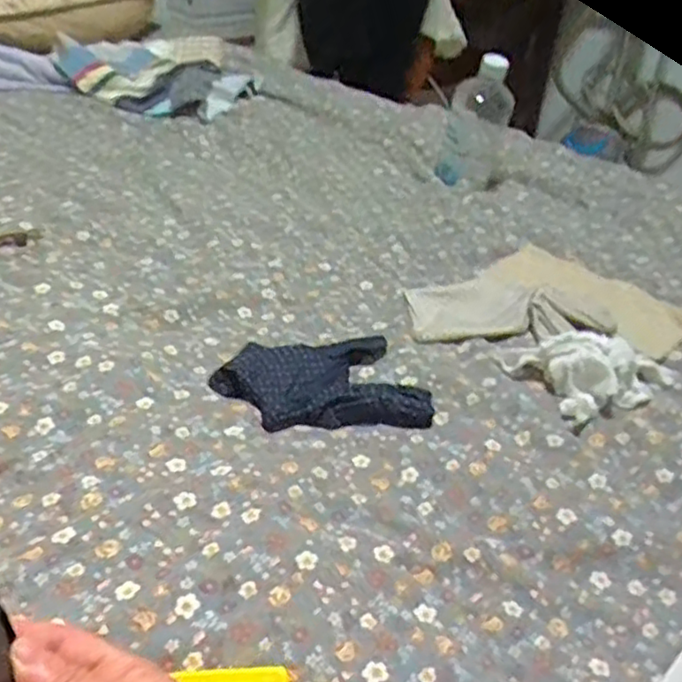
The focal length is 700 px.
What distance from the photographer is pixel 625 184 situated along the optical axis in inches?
33.30

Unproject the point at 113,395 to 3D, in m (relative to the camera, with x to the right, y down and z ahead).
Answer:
(-0.169, 0.040, 0.520)

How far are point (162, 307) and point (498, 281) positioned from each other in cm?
31.9

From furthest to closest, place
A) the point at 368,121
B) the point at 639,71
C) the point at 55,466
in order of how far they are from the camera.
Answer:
the point at 639,71 > the point at 368,121 > the point at 55,466

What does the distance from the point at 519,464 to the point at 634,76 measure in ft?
5.39

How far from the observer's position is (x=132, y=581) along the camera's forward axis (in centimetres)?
39.0

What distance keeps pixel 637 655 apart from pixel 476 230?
0.48 m

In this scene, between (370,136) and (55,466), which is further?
(370,136)

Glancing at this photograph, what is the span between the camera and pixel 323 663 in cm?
36.8

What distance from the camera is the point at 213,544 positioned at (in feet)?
1.34

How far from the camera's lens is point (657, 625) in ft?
1.39

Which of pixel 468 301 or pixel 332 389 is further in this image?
pixel 468 301

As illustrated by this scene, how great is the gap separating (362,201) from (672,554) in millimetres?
536

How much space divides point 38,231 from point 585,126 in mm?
1593

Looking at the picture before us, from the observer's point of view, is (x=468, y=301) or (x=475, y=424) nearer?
(x=475, y=424)

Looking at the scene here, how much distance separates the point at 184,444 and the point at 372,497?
135 mm

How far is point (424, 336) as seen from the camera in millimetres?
624

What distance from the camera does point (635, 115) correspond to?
186.8 cm

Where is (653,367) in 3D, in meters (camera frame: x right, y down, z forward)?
(0.252, 0.021, 0.564)

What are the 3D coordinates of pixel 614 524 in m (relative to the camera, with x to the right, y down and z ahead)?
(0.181, 0.121, 0.463)

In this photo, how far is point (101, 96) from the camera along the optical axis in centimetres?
111.3

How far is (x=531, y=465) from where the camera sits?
0.50 meters

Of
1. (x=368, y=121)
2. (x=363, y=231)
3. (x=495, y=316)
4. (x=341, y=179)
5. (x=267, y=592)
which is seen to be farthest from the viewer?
(x=368, y=121)
